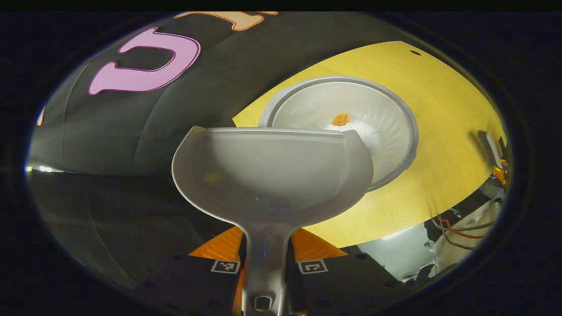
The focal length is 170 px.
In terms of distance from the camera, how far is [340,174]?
0.17 m

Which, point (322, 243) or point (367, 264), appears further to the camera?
point (322, 243)

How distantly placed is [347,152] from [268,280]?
169 millimetres

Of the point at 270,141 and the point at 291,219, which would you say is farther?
the point at 270,141

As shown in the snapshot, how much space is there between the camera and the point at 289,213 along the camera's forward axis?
15.0 cm

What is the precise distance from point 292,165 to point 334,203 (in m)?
0.06

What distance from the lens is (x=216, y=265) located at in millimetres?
61

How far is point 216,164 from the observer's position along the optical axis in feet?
0.56

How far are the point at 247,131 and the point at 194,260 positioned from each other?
0.523 ft

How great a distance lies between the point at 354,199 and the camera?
0.425 ft

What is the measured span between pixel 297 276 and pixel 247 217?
0.278 feet

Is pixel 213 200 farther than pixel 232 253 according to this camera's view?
Yes

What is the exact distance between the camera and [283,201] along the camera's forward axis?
158mm

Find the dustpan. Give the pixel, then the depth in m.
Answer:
(271, 174), 0.168 m

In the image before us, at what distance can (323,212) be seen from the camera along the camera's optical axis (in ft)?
0.44

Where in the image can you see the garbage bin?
(403, 111)

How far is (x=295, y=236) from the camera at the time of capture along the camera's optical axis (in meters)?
0.11

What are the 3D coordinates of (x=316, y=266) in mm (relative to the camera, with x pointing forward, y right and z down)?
(65, 20, 64)

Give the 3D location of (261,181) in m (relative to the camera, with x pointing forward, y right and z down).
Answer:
(0.165, -0.020, 0.027)

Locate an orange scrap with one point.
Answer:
(341, 119)
